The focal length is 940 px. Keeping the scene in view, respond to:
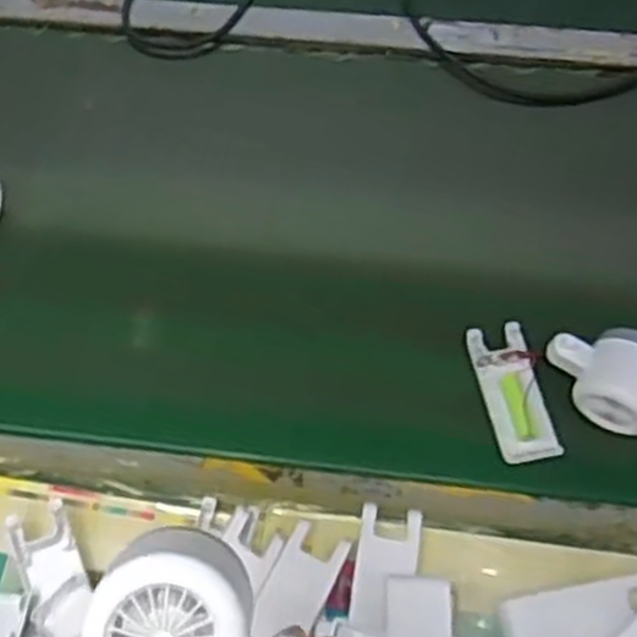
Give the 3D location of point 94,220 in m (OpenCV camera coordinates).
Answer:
(-0.192, -0.084, 0.799)

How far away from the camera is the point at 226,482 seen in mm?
654

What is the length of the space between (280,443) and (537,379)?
0.23 meters

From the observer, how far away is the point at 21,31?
0.86m

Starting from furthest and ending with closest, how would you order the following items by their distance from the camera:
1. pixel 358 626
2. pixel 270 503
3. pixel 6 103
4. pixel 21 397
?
pixel 6 103 → pixel 21 397 → pixel 270 503 → pixel 358 626

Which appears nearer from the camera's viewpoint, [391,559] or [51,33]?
[391,559]

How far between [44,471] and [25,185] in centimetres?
26.5

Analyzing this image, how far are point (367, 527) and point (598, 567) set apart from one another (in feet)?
0.48

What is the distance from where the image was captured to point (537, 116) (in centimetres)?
81.1

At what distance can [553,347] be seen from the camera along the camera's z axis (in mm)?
669

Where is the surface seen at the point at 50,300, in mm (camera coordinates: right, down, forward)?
(-221, -15, 769)

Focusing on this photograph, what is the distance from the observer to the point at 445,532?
62.7 centimetres

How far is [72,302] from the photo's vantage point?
2.549 feet

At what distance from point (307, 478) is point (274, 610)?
10.2 centimetres

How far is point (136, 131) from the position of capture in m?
0.82

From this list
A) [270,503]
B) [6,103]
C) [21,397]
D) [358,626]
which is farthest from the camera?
[6,103]

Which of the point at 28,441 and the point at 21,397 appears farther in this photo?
the point at 21,397

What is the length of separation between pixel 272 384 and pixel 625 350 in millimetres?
292

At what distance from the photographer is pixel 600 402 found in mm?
660

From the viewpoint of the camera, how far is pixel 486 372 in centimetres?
69.0

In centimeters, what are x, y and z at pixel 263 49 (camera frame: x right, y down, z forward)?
(-5.1, -24.7, 85.6)

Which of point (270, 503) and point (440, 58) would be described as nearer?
point (270, 503)

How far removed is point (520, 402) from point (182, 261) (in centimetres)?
31.4
